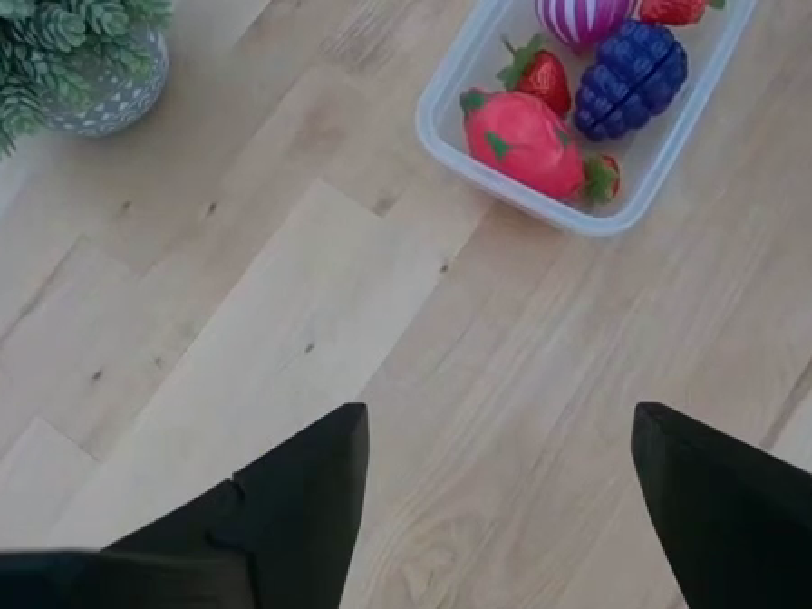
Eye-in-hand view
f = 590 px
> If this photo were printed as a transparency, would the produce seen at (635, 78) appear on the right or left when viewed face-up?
right
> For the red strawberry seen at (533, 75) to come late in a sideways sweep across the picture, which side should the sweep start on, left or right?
left
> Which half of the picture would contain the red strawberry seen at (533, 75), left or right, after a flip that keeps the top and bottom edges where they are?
left
